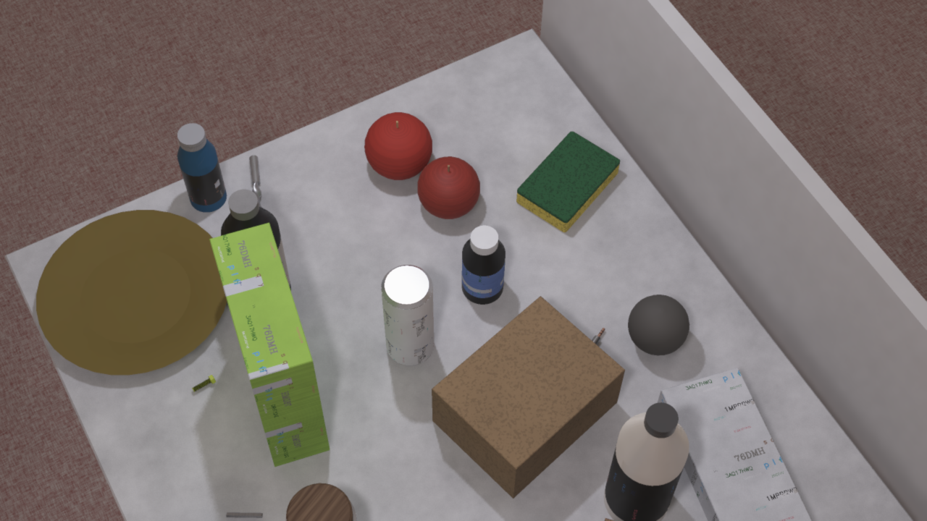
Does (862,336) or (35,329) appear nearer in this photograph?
(862,336)

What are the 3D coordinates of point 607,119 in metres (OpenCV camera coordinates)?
(0.183, -0.179, 1.690)

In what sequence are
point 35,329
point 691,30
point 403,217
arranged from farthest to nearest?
point 35,329 > point 403,217 > point 691,30

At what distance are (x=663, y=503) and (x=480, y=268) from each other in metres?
0.318

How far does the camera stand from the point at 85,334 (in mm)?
1479

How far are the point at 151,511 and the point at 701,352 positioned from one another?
61.4 centimetres

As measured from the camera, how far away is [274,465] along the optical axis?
140.3cm

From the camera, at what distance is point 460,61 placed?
1.697 m

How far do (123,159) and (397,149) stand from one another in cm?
135.0

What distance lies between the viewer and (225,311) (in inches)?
59.24

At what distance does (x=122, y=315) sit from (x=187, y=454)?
0.187m

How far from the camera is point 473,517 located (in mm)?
1380

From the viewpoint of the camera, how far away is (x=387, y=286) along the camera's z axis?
4.487 ft

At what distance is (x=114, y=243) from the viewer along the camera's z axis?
154.1 centimetres

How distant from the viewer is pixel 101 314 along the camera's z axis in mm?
1497

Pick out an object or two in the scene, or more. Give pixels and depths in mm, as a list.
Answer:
- can (408, 314): 1368 mm

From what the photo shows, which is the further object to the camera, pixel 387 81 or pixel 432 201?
pixel 387 81

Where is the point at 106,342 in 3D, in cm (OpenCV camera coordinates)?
(-39.4, 9.1, 147.6)
